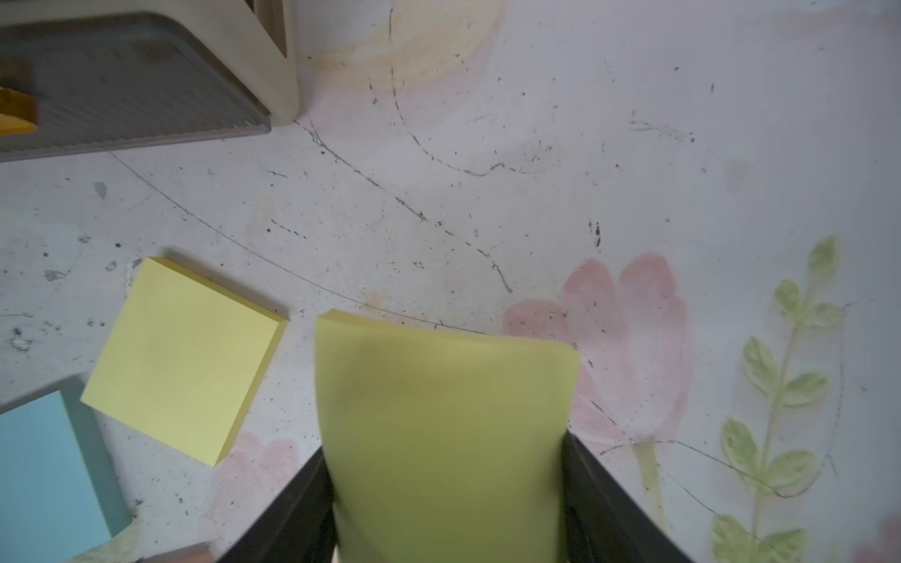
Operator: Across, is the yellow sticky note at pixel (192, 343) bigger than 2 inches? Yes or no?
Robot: Yes
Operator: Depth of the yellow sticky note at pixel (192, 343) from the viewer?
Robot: Its depth is about 16.4 centimetres.
